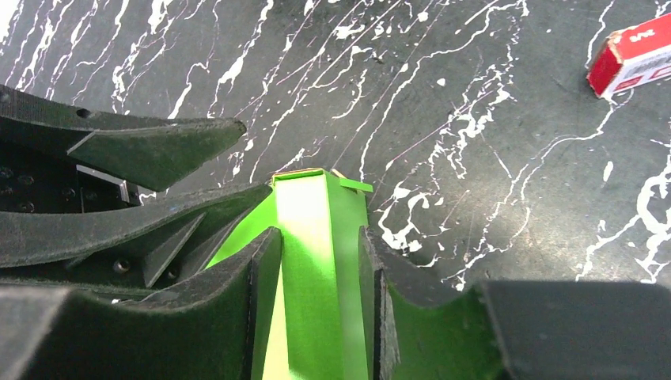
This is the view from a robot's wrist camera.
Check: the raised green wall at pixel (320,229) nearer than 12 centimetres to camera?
nope
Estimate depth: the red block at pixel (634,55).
14.6 centimetres
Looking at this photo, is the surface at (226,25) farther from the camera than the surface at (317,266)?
yep
